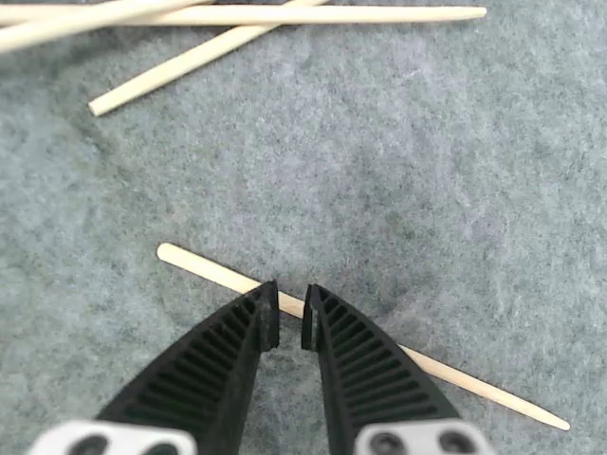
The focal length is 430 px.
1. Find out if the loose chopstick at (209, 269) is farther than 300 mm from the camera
No.
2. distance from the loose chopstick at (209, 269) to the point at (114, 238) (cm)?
About 3.0 cm.
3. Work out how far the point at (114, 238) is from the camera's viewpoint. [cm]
About 13.2 cm.
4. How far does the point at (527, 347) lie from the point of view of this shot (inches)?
About 7.5 in.
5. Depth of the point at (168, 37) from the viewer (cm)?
About 14.4 cm.
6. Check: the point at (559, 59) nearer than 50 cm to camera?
Yes.
